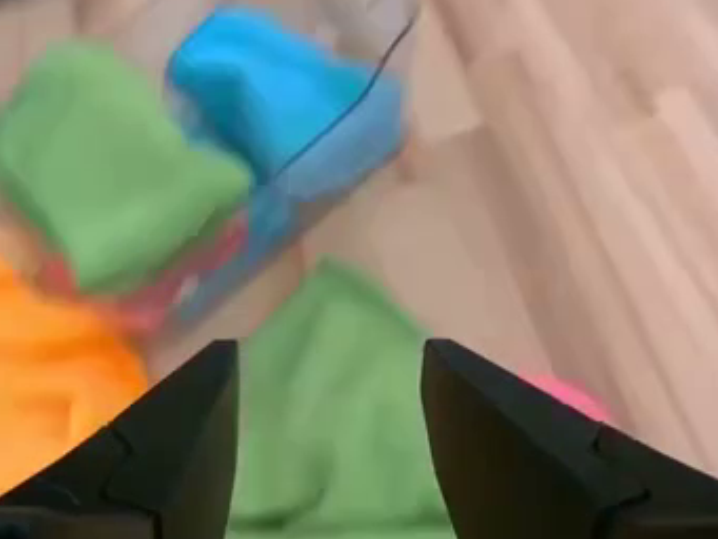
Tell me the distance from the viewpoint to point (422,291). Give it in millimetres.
I'd say 408 millimetres.
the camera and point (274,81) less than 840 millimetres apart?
yes
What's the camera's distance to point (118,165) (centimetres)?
The depth is 35.2 centimetres.
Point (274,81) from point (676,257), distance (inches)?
Straight line: 10.0 inches.
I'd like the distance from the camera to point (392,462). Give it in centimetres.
Point (392,462) sits about 32.9 centimetres away.
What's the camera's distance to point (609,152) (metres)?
Point (609,152) sits about 0.428 metres away.
